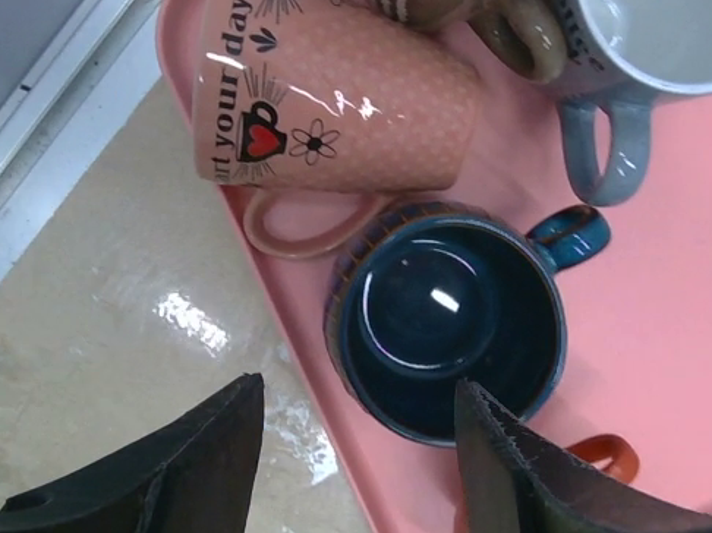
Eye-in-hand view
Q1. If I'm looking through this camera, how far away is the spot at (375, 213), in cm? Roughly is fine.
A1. 23 centimeters

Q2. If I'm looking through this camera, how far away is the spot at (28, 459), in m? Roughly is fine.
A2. 0.25 meters

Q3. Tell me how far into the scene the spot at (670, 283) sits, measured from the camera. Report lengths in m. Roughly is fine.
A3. 0.24 meters

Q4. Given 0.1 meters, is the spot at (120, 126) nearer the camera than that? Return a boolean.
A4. False

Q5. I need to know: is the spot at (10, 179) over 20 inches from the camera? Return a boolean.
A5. False

